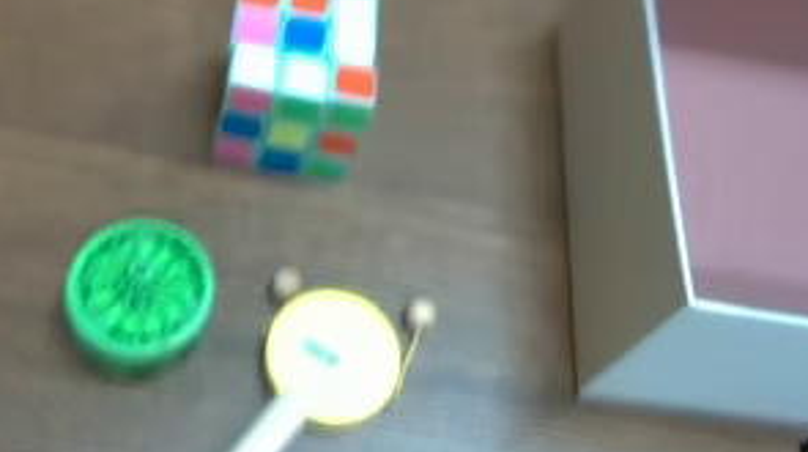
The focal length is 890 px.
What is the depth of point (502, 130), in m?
0.408
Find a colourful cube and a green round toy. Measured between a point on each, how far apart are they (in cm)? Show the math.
Colourful cube: at (302, 78), depth ≈ 33.3 cm
Green round toy: at (138, 289), depth ≈ 31.3 cm
Gap across the image ≈ 9.4 cm
Depth gap = 33.3 - 31.3 = 2.0 cm
Total distance = √(gap across the image² + depth gap²) = √(9.4² + 2.0²) = 9.6 cm
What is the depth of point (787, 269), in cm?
39.3
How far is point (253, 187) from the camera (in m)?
0.369
